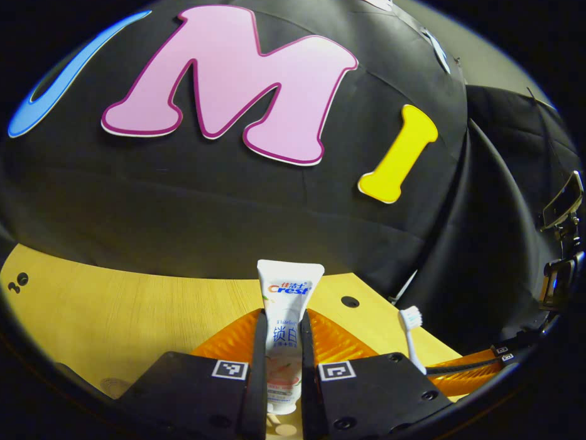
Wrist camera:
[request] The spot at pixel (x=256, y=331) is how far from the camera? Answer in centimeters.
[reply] 9.9 cm
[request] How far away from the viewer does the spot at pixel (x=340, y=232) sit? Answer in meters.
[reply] 0.481 m
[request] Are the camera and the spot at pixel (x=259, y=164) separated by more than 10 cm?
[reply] yes
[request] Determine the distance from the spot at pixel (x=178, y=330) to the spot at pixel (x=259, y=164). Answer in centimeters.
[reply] 34.7 cm
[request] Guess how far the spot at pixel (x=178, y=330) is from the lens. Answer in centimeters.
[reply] 25.0 cm
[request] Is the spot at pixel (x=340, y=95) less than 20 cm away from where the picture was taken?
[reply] no
